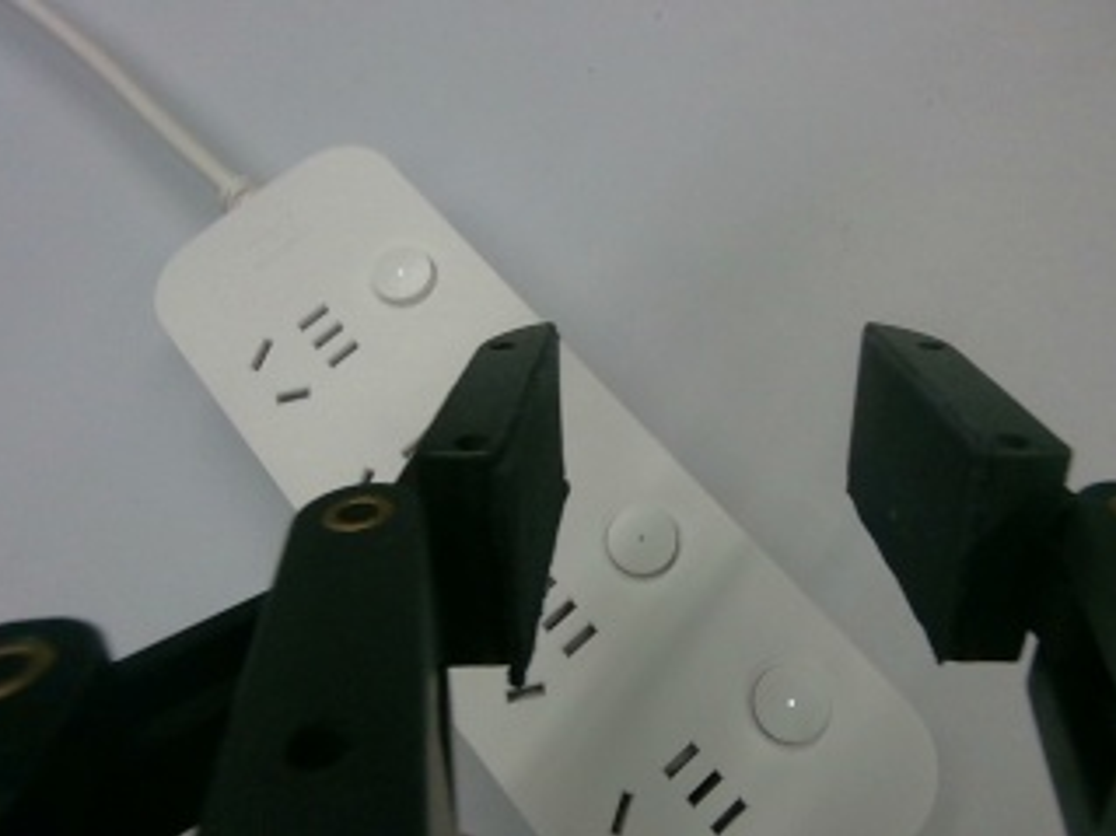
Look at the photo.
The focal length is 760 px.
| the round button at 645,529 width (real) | 1.4 cm |
